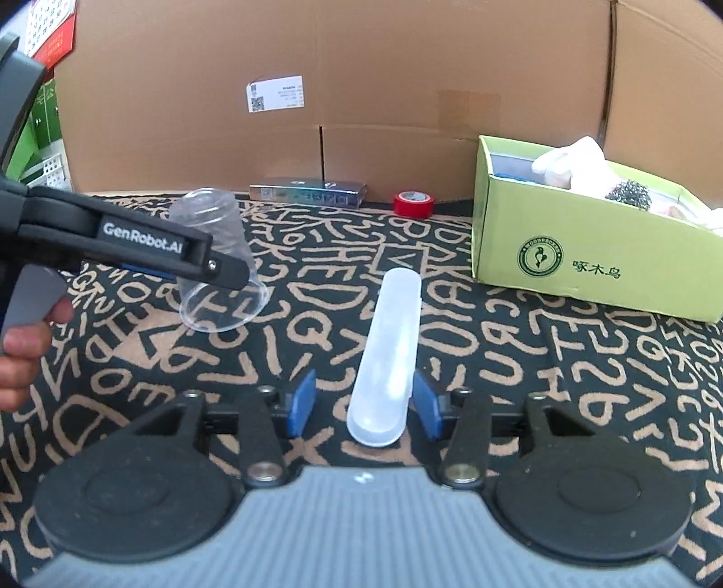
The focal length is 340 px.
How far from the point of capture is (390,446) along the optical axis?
0.142 meters

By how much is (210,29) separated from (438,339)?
18.31 inches

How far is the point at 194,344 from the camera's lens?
0.193m

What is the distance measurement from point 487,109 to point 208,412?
0.374 metres

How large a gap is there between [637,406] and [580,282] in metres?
0.106

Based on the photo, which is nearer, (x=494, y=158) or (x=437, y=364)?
(x=437, y=364)

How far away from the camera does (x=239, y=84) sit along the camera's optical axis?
34.9 centimetres

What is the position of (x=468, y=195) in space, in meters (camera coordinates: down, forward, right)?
(-0.121, 0.376, 0.125)

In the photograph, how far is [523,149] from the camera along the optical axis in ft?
0.995

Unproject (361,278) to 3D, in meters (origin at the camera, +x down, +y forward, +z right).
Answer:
(-0.014, 0.257, -0.002)

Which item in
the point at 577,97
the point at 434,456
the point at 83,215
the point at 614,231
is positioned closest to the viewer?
the point at 83,215

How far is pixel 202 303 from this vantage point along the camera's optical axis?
0.199 meters

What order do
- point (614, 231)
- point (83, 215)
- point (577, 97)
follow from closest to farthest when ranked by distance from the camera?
point (83, 215), point (614, 231), point (577, 97)

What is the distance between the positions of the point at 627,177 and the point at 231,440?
43.2 centimetres

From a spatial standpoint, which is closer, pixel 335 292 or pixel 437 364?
pixel 437 364

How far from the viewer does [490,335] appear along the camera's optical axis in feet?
0.673

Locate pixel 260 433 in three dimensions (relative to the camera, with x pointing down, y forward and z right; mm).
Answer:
(31, 69, -24)

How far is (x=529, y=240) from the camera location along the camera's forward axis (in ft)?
0.692

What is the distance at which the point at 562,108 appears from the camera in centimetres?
28.2

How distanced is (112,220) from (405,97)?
331 mm

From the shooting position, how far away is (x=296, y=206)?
37.6cm

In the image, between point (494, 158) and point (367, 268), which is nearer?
point (367, 268)

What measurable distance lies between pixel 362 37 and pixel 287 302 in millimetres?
300
